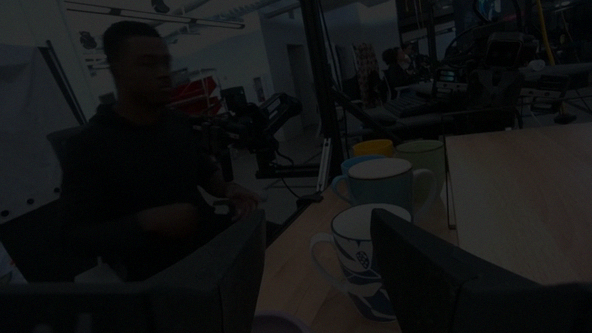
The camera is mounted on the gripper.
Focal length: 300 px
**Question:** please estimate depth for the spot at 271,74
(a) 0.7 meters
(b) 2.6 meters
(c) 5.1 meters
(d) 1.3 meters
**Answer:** (c)

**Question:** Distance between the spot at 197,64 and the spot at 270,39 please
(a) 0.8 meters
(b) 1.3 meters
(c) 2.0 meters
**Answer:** (b)

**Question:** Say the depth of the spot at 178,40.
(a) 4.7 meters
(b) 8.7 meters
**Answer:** (a)

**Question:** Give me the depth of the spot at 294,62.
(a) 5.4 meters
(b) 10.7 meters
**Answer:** (a)

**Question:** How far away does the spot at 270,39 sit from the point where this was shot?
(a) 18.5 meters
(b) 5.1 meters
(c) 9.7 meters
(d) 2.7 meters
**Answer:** (b)

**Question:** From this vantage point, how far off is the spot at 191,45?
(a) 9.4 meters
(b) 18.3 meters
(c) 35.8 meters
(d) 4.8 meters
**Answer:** (d)

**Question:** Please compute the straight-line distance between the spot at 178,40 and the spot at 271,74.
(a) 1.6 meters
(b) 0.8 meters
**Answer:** (a)

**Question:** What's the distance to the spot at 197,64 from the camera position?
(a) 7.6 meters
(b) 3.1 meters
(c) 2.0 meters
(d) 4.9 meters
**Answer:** (d)

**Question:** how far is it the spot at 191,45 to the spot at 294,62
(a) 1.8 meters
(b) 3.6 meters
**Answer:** (a)

